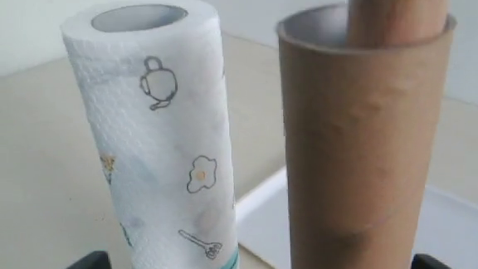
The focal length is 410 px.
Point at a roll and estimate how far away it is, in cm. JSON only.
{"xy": [146, 56], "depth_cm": 18.0}
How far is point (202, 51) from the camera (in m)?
0.197
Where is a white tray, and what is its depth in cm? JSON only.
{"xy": [473, 239], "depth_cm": 40.5}
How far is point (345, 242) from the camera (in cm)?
13.7
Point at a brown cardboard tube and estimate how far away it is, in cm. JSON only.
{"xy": [362, 108], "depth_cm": 11.0}
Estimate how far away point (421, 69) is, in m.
0.106
